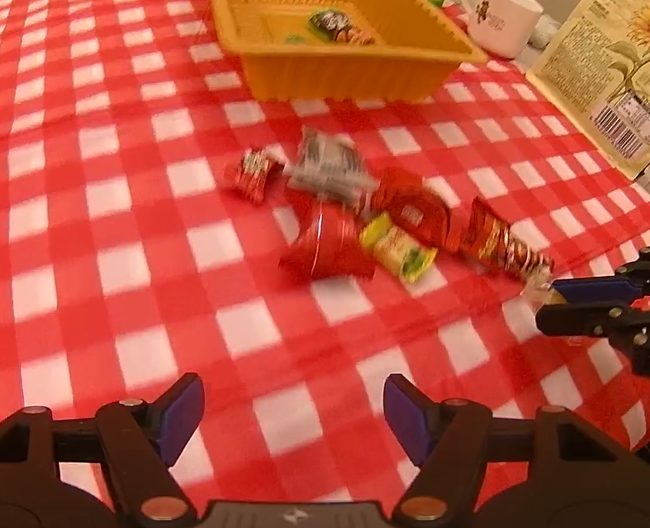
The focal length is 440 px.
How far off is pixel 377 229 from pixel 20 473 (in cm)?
24.2

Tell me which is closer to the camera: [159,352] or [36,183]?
[159,352]

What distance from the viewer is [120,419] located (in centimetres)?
8.5

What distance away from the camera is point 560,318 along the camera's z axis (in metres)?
0.221

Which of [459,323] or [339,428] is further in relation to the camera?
[459,323]

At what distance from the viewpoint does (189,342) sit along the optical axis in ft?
0.706

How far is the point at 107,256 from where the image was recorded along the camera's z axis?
0.232 m

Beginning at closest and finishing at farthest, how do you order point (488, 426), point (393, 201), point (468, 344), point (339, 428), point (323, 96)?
1. point (488, 426)
2. point (339, 428)
3. point (468, 344)
4. point (393, 201)
5. point (323, 96)

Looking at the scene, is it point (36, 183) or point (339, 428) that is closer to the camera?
point (339, 428)

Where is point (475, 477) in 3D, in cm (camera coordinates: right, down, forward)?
(2.7, 3.7, 6.8)

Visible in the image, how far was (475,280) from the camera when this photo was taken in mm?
276

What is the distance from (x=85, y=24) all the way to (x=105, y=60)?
0.316ft

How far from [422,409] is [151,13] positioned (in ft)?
1.568

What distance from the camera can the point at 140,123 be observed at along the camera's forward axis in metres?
0.294

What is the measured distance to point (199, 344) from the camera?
21.6cm

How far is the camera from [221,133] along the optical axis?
11.94 inches

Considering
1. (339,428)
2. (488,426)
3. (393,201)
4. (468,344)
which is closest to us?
(488,426)

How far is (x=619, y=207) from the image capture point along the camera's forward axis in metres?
0.370

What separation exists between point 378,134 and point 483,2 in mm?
296

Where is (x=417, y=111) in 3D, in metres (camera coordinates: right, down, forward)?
(0.082, -0.134, 0.370)

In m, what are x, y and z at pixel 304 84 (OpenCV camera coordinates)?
(-0.015, -0.140, 0.325)

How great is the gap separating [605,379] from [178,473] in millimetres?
275

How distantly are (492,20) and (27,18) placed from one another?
56.0 cm
